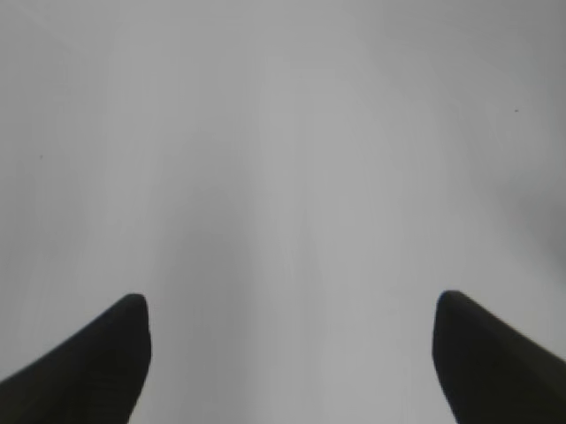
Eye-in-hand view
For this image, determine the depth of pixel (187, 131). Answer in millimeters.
It's about 394 millimetres away.
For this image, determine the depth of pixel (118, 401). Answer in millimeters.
It's about 92 millimetres away.
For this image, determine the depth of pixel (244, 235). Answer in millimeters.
It's about 368 millimetres away.
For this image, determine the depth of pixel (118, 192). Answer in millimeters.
It's about 380 millimetres away.
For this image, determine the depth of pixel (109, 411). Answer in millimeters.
It's about 88 millimetres away.
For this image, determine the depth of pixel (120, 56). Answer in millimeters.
It's about 415 millimetres away.
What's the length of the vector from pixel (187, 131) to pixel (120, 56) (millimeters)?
That's roughly 102 millimetres.
